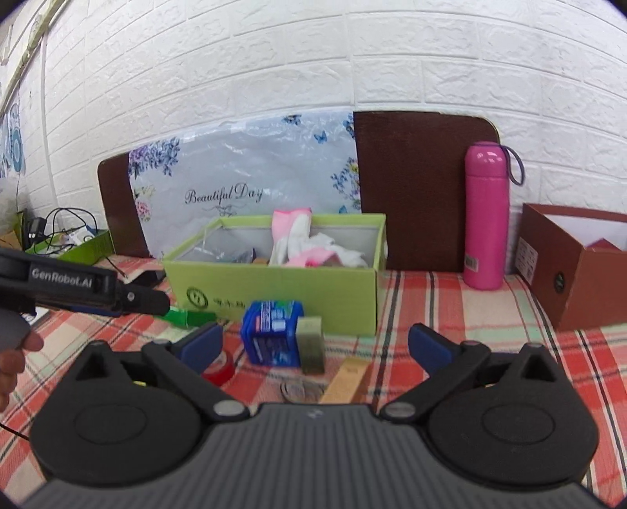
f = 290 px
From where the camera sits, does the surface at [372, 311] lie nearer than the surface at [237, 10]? Yes.
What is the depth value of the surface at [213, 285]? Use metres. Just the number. 0.342
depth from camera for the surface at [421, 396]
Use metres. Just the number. 0.061
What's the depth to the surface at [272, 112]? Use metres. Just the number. 0.431
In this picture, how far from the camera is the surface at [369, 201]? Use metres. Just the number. 0.425
